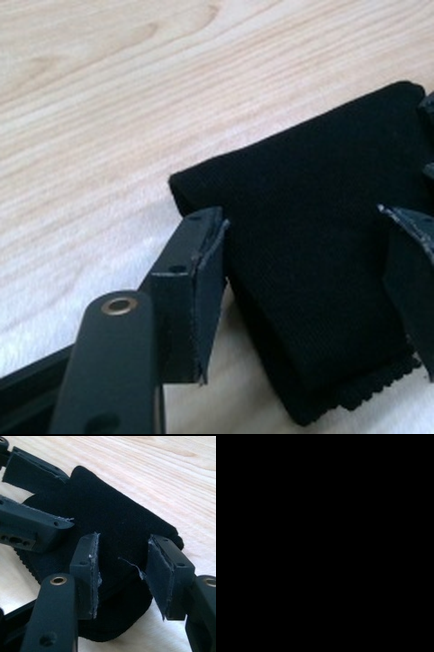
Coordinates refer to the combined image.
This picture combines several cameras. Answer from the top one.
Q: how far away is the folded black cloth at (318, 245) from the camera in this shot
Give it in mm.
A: ~94 mm.
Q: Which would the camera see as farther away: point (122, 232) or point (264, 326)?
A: Point (122, 232).
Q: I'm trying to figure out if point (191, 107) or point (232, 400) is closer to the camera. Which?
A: Point (232, 400).
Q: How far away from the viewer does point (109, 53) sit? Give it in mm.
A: ~173 mm.
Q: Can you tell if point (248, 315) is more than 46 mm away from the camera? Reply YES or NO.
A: YES.
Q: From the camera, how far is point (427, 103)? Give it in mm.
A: ~103 mm.
